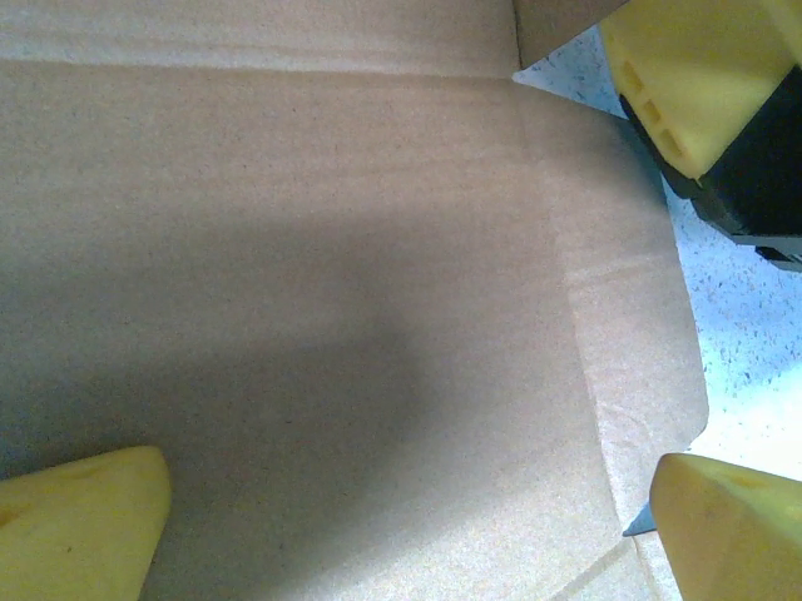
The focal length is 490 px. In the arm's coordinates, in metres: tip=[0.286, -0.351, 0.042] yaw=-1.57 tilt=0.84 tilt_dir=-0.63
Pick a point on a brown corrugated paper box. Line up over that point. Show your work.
Brown corrugated paper box: pixel (323, 262)
Going straight down, the gripper lands at: (342, 458)
Offset right in the picture ≈ -0.006 m
Offset up in the picture ≈ 0.048 m
Picture right, in the arm's axes = (cos(yaw), sin(yaw)) = (cos(-1.57), sin(-1.57)) = (0.001, -1.000)
Picture up, in the arm's axes = (-sin(yaw), cos(yaw)) = (1.000, 0.001)
Move = offset right × picture right + offset up × picture up = -0.006 × (0.001, -1.000) + 0.048 × (1.000, 0.001) = (0.048, 0.006) m
Target = tip + move = (0.286, -0.351) + (0.048, 0.006) = (0.334, -0.345) m
Distance to move = √(0.048² + 0.006²) = 0.048 m
Already lined up (within 0.02 m)? 0.048 ≥ 0.02, so no
